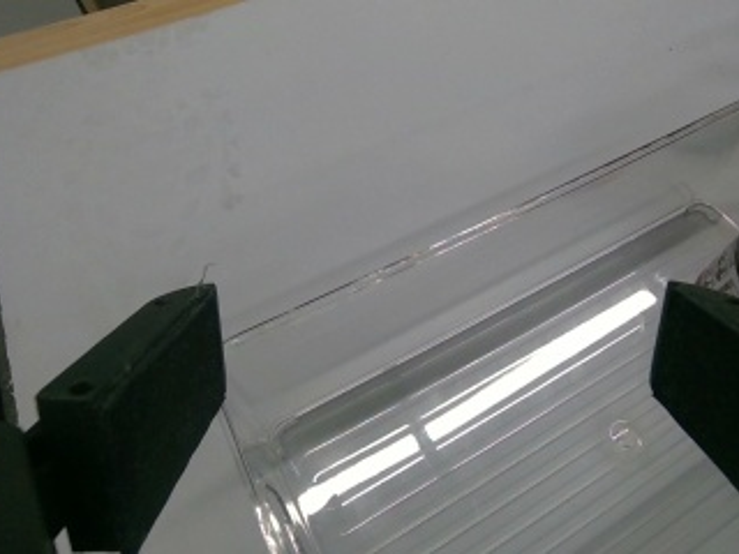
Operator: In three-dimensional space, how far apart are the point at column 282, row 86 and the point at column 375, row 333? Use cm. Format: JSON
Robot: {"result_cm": 18.8}
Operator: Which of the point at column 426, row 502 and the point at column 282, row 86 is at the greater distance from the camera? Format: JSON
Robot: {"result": "point at column 282, row 86"}
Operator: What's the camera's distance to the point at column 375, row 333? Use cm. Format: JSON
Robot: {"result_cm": 23.0}
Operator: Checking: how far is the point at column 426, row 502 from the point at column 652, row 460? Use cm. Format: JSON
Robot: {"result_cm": 9.2}
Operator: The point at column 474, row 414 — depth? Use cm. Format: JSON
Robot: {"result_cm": 20.8}
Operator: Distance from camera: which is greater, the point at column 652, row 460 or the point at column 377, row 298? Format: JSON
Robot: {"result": "point at column 377, row 298"}
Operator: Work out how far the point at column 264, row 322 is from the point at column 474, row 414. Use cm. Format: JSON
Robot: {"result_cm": 10.3}
